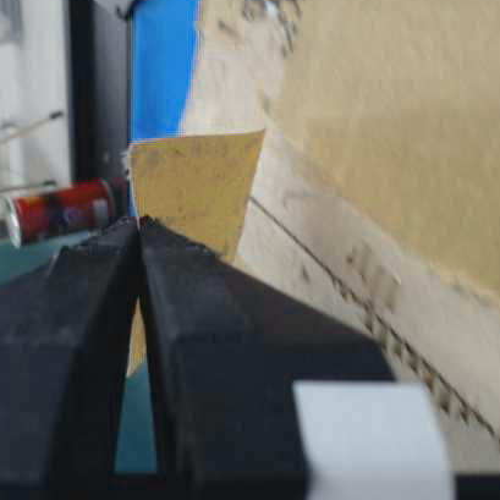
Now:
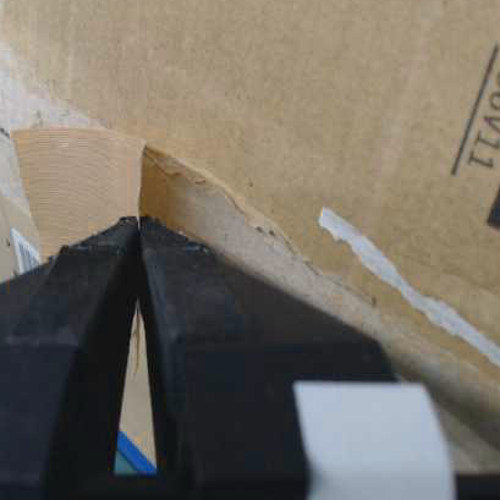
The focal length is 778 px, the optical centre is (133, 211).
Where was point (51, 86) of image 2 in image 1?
[322, 173]
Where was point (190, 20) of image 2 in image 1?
[495, 142]
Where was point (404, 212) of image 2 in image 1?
out of view
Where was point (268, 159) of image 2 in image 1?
out of view
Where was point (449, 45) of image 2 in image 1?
out of view
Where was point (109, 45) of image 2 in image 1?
[395, 148]
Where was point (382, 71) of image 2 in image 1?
out of view
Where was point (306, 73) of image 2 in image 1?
out of view
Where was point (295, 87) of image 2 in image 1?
out of view
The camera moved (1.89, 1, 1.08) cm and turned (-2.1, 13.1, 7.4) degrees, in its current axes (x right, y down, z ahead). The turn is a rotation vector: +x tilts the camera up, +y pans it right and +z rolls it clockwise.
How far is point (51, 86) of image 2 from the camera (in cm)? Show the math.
Same point in image 1: (322, 173)
Lens distortion: small
Without the rotation = (322, 173) rotated by (2.1, -13.1, -7.4) degrees = (133, 134)
Parallax in x = 133 − 51 = 82 px
Pixels from centre = 133 − 133 = 0 px
Depth = (focal length × move right − pixels from centre × move ahead) ÷ parallax = (778 × 1.89 − 0 × 1.08) ÷ 82 = (1470.42 − 0) ÷ 82 = 1470.42 ÷ 82 = 17.9 cm
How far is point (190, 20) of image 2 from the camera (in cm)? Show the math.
Same point in image 1: (495, 142)
Lens distortion: small
Without the rotation = (495, 142) rotated by (2.1, -13.1, -7.4) degrees = (285, 87)
Parallax in x = 285 − 190 = 95 px
Pixels from centre = 285 − 133 = 152 px
Depth = (focal length × move right − pixels from centre × move ahead) ÷ parallax = (778 × 1.89 − 152 × 1.08) ÷ 95 = (1470.42 − 164.16) ÷ 95 = 1306.26 ÷ 95 = 13.8 cm
